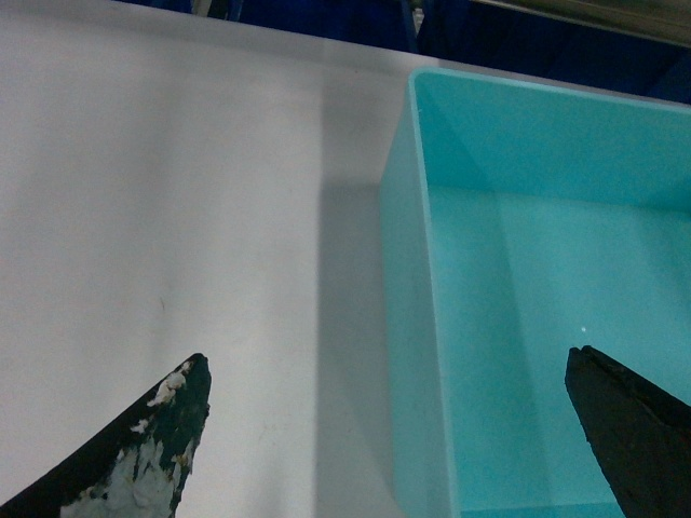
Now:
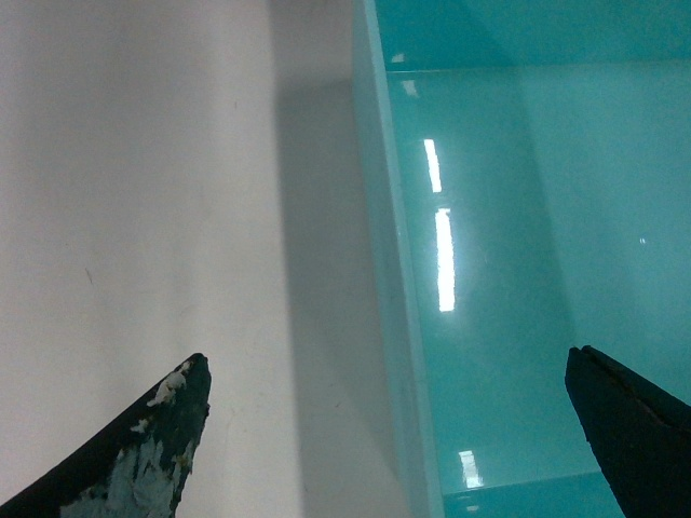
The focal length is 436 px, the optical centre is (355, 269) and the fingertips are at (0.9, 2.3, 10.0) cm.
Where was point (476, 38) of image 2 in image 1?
[470, 168]
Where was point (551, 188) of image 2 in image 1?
[518, 283]
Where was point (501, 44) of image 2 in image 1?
[485, 174]
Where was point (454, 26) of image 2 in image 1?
[456, 158]
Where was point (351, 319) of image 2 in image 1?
[366, 364]
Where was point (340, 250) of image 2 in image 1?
[361, 310]
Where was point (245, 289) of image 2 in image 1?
[284, 330]
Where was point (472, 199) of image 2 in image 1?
[461, 282]
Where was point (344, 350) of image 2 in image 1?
[359, 387]
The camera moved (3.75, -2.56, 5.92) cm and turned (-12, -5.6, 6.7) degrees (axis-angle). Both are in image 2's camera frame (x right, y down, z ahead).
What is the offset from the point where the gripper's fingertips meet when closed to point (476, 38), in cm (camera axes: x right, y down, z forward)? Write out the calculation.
Match in image 1: (470, 168)
Lens distortion: small
Corrected for the turn = (470, 168) rotated by (12, 5.6, -6.7) degrees = (508, 43)
Shift in x = 508 - 476 = 32 px
Pixels from centre = 508 - 355 = 153 px
Depth = (focal length * move right - pixels from centre * move ahead) / shift = (436 * 3.75 - 153 * 5.92) / 32 = (1635 - 905.76) / 32 = 729.24 / 32 = 22.8 cm
Right of the camera: about 6.4 cm
Down from the camera: about -12.2 cm
From the fingertips = (right, down, depth) - fingertips = (6.4, -12.2, 22.8) - (0.9, 2.3, 10.0) = (5.5, -14.5, 12.8) cm
Between the fingers? no
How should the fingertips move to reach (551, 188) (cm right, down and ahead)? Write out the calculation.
Match in image 1: (518, 283)
Lens distortion: small
Corrected for the turn = (518, 283) rotated by (12, 5.6, -6.7) degrees = (568, 166)
Shift in y = 166 - 188 = -22 px
Pixels from centre = 166 - 269 = -103 px
Depth = (focal length * move down - pixels from centre * move ahead) / shift = (436 * (-2.56) - (-103) * 5.92) / (-22) = (-1116.16 - (-609.76)) / (-22) = -506.4 / (-22) = 23.0 cm
Right of the camera = (x - centre x) * depth / focal length = (551 - 355) * 23.0 / 436 = 10.3 cm
Down from the camera = (y - centre y) * depth / focal length = (188 - 269) * 23.0 / 436 = -4.3 cm
From the fingertips = (right, down, depth) - fingertips = (10.3, -4.3, 23.0) - (0.9, 2.3, 10.0) = (9.4, -6.6, 13.0) cm
Between the fingers? no
